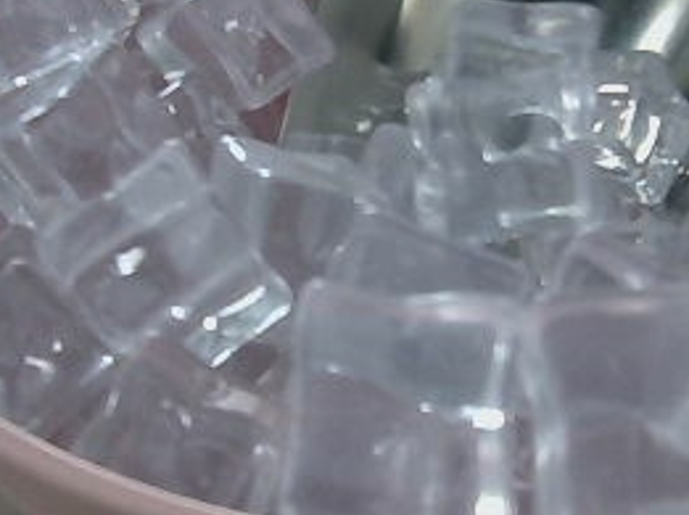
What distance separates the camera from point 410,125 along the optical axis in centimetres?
19.7

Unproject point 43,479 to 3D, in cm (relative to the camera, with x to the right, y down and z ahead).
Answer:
(-3.4, 2.5, 14.0)

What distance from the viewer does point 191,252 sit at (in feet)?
0.59

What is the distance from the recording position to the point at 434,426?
0.476 ft

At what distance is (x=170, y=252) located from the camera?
0.587ft

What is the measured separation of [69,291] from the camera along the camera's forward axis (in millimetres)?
180

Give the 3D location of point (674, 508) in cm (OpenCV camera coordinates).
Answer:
(3.7, 2.9, 13.8)

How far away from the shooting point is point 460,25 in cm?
19.8

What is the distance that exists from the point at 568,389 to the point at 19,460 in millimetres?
64

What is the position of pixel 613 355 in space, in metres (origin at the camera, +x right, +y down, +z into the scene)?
(0.032, 0.012, 0.145)

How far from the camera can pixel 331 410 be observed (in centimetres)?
14.5

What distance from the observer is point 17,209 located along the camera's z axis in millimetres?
184

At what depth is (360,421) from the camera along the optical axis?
14.5 centimetres
